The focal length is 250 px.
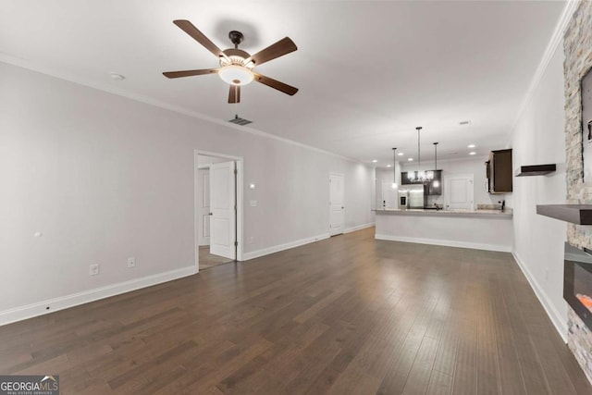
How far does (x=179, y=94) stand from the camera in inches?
143

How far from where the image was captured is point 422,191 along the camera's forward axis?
1005cm

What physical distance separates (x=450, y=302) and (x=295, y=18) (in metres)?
3.64

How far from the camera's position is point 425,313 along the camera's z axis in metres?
2.86

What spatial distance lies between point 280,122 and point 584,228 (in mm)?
4320

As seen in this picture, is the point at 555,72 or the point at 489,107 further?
the point at 489,107

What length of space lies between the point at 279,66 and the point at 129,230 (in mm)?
3094

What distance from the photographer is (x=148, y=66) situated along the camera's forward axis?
286 cm

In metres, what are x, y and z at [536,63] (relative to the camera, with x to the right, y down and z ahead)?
(2.73, -1.52, 2.80)

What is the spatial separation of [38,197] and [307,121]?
408cm

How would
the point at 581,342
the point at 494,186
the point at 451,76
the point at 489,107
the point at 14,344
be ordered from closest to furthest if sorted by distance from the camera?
the point at 581,342 → the point at 14,344 → the point at 451,76 → the point at 489,107 → the point at 494,186

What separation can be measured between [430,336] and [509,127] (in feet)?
17.1

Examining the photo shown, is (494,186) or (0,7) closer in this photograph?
(0,7)

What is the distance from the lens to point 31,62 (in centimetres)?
279

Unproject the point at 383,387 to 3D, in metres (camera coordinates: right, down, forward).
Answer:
(0.62, 1.35, 1.75)

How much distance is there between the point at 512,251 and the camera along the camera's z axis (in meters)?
5.75

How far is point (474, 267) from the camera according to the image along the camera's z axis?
4.65m

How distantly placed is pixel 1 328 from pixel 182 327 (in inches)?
73.6

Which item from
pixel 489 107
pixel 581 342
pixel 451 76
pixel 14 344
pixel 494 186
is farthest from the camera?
pixel 494 186

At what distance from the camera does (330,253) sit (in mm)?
5848

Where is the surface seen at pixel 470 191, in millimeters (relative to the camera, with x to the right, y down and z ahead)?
(6653, -212, 9414)

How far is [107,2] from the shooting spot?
1928 millimetres

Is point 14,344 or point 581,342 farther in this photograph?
point 14,344
